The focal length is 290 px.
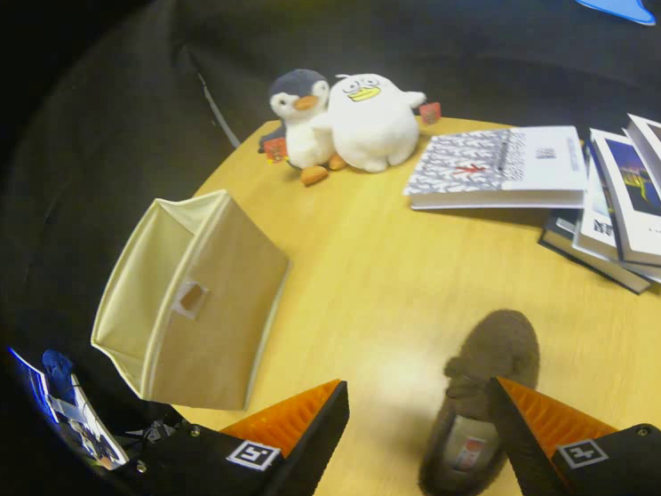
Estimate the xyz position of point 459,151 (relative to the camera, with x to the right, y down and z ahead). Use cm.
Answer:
(18.1, -17.0, 38.2)

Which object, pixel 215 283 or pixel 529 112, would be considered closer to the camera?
pixel 215 283

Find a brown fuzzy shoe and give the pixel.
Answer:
(479, 402)

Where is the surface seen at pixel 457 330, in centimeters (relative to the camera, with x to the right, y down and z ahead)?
(13.7, 10.5, 28.7)

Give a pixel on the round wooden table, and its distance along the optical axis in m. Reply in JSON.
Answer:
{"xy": [396, 286], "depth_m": 0.349}

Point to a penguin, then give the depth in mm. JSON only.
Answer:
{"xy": [303, 121], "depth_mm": 451}

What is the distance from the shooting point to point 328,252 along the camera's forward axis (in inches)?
16.74

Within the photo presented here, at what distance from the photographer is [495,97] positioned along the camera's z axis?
410 mm

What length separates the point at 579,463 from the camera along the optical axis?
0.034 metres

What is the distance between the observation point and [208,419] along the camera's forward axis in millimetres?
344

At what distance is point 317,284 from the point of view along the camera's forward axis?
0.398 meters

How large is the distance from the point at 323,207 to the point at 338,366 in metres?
0.290

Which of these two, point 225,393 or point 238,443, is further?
point 225,393

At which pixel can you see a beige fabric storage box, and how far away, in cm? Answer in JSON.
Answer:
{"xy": [195, 304], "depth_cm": 27.9}

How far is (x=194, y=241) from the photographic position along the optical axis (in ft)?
0.923

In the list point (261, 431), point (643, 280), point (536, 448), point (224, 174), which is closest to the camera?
point (536, 448)

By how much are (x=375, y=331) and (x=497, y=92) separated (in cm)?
50.7

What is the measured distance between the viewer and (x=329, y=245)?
43.1 centimetres

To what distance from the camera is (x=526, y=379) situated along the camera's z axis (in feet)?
0.582

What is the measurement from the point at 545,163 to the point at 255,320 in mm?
435

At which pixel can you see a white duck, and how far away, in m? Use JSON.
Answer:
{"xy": [373, 121], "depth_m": 0.408}

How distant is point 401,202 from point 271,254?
21.0 cm
